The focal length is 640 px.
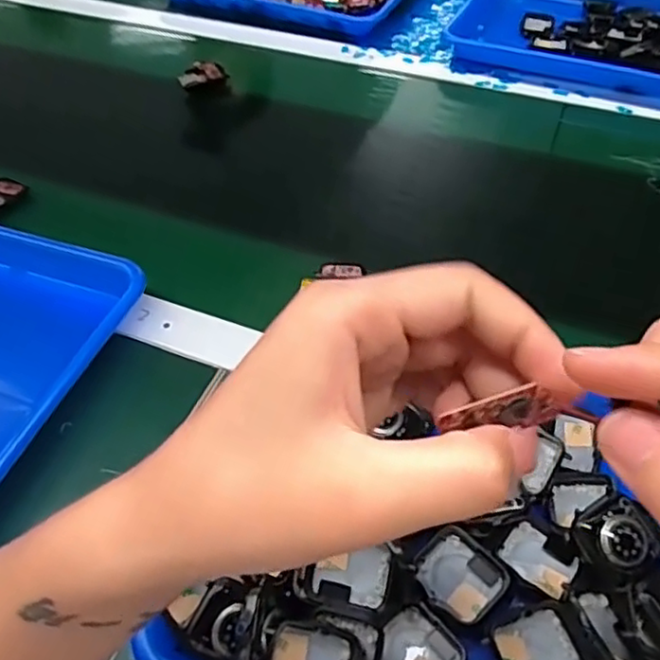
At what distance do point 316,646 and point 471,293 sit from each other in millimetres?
208

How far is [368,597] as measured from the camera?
1.037 ft

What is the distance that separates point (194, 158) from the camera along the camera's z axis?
5.498 ft

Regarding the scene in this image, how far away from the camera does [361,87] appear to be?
5.976 feet

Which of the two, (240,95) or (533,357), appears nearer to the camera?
(533,357)

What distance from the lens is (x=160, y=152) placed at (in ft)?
5.374

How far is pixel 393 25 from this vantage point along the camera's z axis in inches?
31.25

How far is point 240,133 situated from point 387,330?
1632 millimetres

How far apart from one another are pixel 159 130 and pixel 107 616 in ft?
5.072

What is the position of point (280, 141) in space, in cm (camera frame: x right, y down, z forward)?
(-13.5, -51.8, 175.9)

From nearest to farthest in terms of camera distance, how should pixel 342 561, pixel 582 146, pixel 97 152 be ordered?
pixel 342 561 < pixel 582 146 < pixel 97 152

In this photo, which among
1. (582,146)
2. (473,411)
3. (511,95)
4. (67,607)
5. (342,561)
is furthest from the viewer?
(511,95)

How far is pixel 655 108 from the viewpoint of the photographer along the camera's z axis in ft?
2.093

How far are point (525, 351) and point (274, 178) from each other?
1707mm

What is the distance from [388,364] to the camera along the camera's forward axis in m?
0.173

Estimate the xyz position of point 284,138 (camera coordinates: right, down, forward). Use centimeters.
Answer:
(-12.3, -51.8, 173.5)

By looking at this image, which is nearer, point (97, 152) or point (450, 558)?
point (450, 558)

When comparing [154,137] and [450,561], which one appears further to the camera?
[154,137]

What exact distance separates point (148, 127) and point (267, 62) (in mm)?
355

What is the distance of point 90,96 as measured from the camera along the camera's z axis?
56.67 inches

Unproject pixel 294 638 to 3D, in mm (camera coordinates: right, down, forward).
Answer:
(-16, 142, 298)

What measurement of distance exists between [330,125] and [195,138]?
390 millimetres

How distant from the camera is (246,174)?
5.732ft
